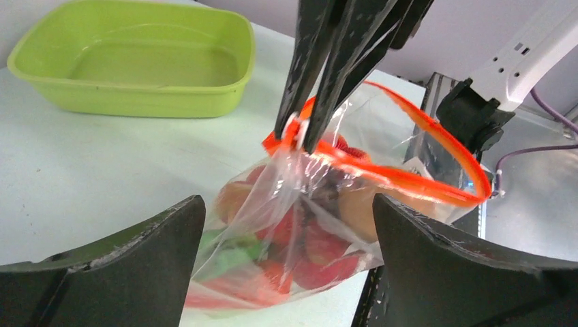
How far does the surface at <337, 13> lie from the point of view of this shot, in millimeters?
117 mm
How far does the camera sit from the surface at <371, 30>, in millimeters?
114 mm
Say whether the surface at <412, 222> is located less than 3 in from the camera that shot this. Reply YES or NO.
NO
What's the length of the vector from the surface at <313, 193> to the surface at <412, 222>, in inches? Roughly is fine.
2 in
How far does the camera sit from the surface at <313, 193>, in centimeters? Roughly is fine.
15 cm
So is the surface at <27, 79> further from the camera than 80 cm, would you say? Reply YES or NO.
NO
